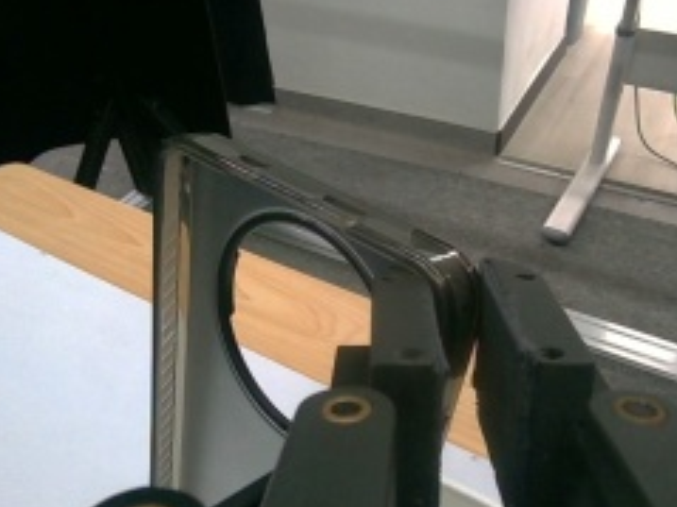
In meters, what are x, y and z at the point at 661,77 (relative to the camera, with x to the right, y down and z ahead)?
(0.790, -0.430, 1.453)

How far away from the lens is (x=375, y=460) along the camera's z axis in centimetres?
6.0

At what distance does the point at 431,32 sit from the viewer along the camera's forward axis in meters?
1.657

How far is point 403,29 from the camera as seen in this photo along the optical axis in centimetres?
169.5

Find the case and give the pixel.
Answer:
(208, 366)

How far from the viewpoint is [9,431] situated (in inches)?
16.14

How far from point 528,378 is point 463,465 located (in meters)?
0.310

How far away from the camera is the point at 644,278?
1.349 metres

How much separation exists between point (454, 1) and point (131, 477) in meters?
1.489

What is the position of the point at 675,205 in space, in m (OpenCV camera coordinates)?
(0.879, -0.127, 1.532)

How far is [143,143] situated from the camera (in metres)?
1.672

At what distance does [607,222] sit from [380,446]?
159.7 centimetres

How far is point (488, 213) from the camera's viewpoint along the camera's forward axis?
5.169 feet

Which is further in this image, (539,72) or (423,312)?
(539,72)

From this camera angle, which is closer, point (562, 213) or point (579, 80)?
point (562, 213)

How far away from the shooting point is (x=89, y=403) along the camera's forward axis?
0.420 m

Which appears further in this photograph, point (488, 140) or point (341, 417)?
point (488, 140)

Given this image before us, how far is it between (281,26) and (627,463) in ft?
6.491
